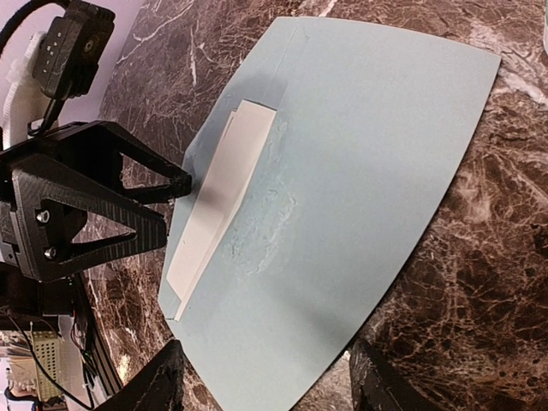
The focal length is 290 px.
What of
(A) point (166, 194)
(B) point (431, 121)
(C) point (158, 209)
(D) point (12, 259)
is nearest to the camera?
(B) point (431, 121)

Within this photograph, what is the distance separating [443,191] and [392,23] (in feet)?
0.266

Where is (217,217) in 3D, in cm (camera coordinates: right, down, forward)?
(-2.8, 0.6, 17.1)

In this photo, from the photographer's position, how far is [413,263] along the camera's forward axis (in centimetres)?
9.5

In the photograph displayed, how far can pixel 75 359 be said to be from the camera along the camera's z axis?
0.433 m

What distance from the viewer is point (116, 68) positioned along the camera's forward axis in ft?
1.448

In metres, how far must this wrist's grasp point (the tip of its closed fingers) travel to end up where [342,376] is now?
0.038

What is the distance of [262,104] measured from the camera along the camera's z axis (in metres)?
0.159

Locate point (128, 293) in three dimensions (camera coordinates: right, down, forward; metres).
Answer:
(-0.134, 0.085, 0.258)

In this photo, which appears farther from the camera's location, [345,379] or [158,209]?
[158,209]

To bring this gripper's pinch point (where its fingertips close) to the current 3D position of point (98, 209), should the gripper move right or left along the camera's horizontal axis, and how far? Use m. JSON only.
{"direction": "left", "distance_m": 0.078}

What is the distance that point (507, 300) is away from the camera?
70mm

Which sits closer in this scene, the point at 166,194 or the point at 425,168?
the point at 425,168

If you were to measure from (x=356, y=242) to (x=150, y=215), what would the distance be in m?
0.093

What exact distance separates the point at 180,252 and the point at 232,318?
2.67 inches

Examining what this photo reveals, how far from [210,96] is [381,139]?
0.136 metres

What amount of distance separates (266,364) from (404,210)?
9.7 cm

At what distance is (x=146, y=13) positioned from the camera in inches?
15.32

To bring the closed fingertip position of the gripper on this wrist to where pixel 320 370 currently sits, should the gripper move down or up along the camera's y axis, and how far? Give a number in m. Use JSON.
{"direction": "down", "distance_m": 0.018}

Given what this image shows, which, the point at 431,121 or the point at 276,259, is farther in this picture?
the point at 276,259

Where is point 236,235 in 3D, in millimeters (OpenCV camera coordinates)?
(-16, 16, 158)

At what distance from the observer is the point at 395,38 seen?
4.21 inches

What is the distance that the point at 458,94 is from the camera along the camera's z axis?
88mm

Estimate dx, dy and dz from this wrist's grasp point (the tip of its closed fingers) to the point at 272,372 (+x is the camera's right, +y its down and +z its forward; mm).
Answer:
(3, 29, 33)

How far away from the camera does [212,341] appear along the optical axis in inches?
6.32

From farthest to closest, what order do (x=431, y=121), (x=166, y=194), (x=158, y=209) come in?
(x=158, y=209)
(x=166, y=194)
(x=431, y=121)

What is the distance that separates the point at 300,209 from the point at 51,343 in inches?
32.30
